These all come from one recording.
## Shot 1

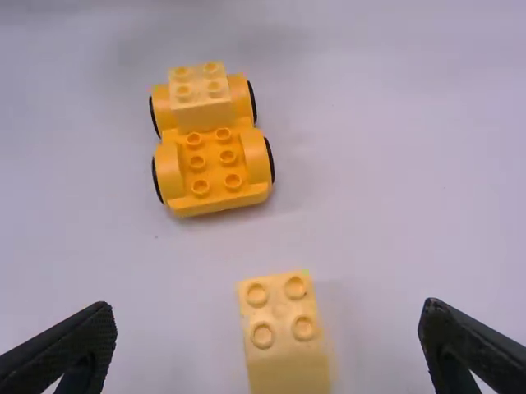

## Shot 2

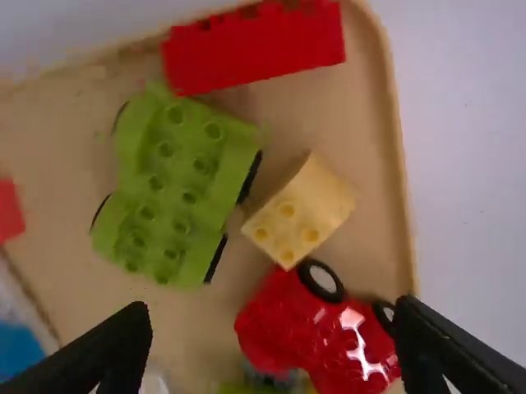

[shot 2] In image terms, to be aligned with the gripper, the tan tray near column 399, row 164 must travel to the left.
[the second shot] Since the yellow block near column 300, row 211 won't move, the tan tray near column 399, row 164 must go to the left in the image to meet it.
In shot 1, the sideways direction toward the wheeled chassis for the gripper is left.
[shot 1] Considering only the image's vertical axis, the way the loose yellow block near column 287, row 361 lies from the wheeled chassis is down.
